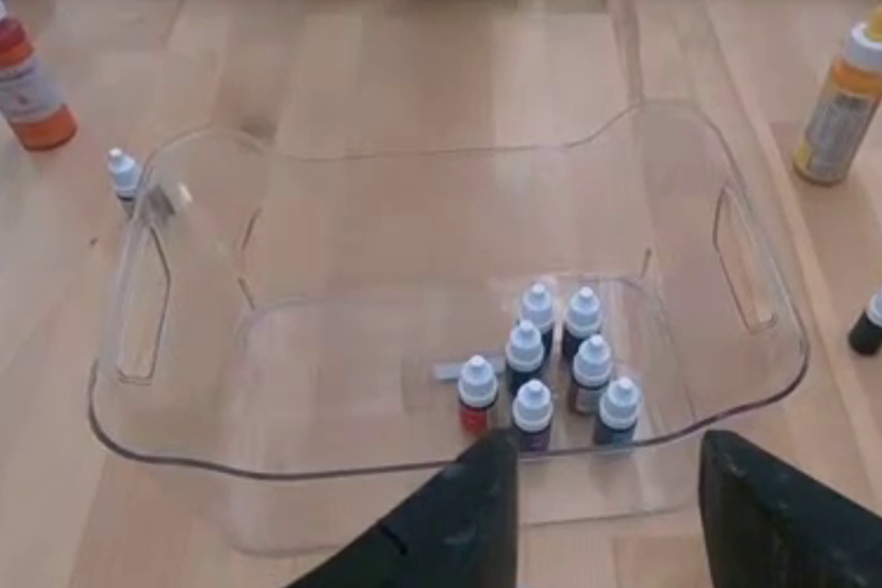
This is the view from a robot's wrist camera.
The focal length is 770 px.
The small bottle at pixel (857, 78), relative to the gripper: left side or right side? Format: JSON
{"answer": "right"}
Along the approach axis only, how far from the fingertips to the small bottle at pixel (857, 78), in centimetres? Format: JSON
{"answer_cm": 36.6}
